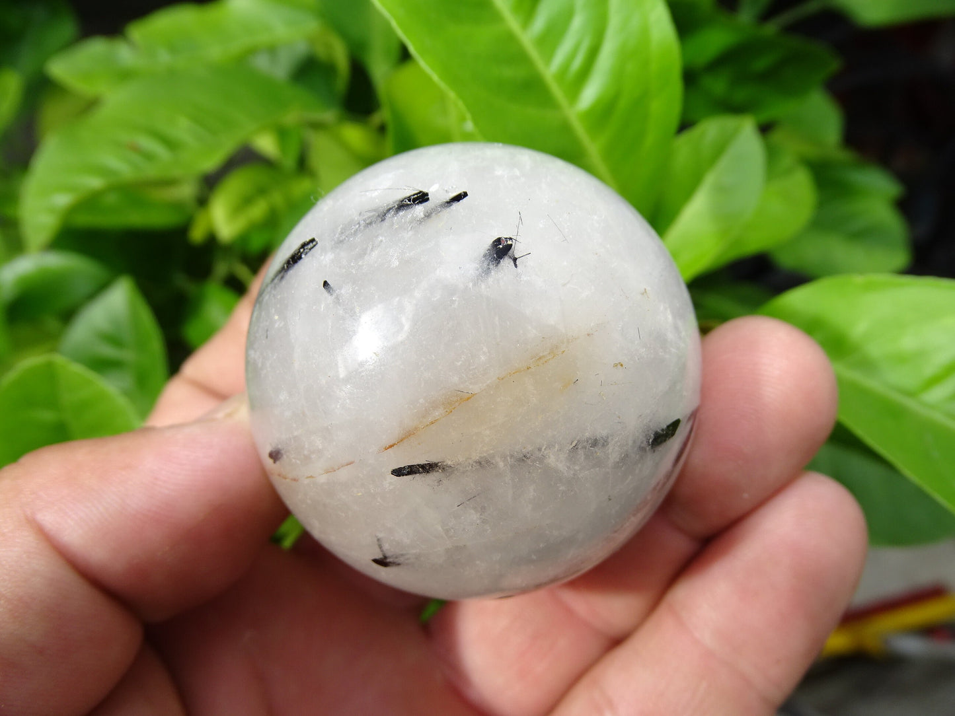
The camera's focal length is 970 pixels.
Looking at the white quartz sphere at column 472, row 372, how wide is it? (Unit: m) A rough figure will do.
0.06 m
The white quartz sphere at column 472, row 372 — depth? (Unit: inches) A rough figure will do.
5 in
